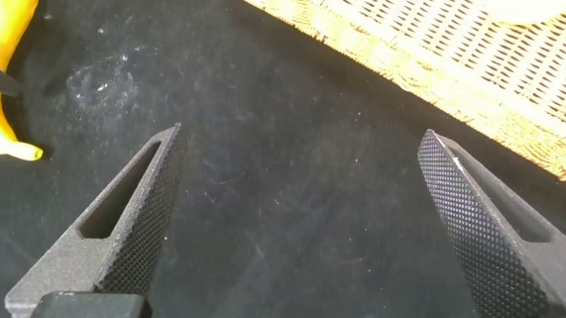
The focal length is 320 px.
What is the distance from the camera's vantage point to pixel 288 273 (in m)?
0.272

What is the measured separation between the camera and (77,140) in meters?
0.306

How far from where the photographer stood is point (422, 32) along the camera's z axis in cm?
27.1

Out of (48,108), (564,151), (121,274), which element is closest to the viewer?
(121,274)

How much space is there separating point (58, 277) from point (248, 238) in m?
0.214

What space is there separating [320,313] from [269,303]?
0.143 feet

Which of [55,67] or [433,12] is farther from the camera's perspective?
[55,67]

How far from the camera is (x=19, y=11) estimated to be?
305mm

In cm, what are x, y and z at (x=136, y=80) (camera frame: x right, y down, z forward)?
(-14.0, -7.5, 30.4)

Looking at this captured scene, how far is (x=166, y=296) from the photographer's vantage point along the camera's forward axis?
0.283m

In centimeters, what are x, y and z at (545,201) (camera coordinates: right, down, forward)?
(20.6, 3.3, 25.4)

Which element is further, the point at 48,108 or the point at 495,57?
the point at 48,108

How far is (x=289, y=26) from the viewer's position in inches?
11.45

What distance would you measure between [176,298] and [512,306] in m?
0.268

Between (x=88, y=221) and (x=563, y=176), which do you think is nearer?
(x=88, y=221)

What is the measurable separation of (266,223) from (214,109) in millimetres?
112

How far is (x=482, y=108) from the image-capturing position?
9.14 inches

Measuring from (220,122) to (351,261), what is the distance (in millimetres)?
165

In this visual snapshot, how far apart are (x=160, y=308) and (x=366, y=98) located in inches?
10.14

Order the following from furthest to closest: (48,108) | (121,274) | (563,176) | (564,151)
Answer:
(48,108) → (563,176) → (564,151) → (121,274)

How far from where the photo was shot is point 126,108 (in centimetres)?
30.3

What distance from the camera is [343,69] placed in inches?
11.10

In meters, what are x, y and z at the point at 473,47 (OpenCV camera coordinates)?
(0.158, -0.093, 0.266)
